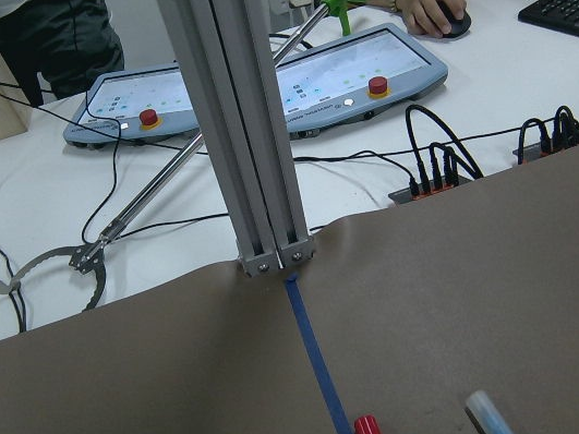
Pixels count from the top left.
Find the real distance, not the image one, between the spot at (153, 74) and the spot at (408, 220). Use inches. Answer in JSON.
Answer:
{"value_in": 26.9}
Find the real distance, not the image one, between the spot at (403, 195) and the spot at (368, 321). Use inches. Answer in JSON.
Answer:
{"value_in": 10.4}
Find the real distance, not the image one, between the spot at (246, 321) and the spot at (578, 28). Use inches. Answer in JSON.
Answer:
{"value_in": 30.8}
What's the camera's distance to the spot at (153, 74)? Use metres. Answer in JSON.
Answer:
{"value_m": 0.981}
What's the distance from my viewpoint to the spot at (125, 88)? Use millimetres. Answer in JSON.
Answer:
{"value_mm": 962}
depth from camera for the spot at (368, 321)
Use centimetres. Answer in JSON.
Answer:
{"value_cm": 41.7}
